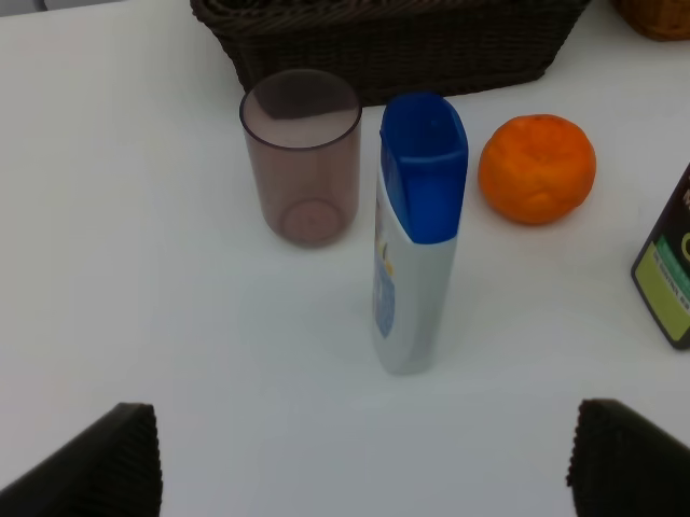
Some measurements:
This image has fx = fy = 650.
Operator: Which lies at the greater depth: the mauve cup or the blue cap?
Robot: The mauve cup.
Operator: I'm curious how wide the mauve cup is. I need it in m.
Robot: About 0.064 meters.
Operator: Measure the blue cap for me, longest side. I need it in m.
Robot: About 0.063 meters.
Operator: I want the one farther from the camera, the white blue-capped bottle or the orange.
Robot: The orange.
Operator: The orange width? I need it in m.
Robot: About 0.072 meters.
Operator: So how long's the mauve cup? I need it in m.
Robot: About 0.110 meters.
